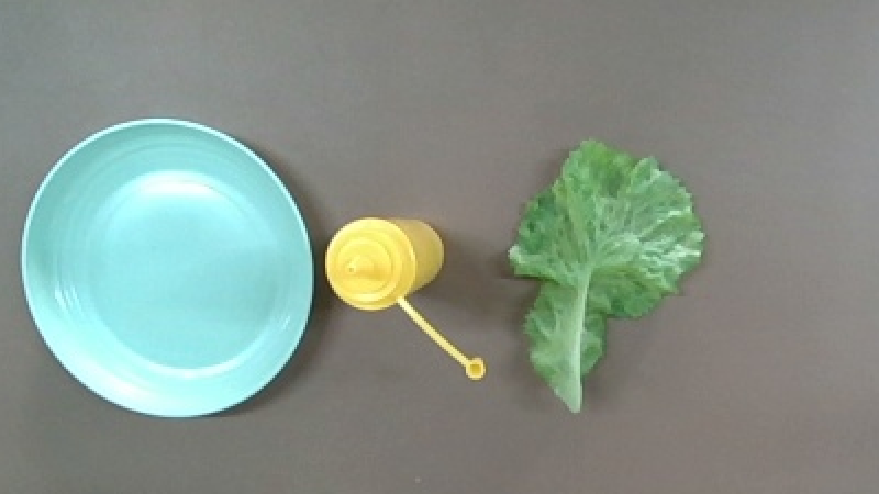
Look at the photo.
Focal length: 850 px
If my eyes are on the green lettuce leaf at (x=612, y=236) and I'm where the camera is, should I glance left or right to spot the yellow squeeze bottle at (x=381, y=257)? Left.
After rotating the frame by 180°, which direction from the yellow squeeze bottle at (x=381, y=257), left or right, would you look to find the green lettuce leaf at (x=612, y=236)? Left.
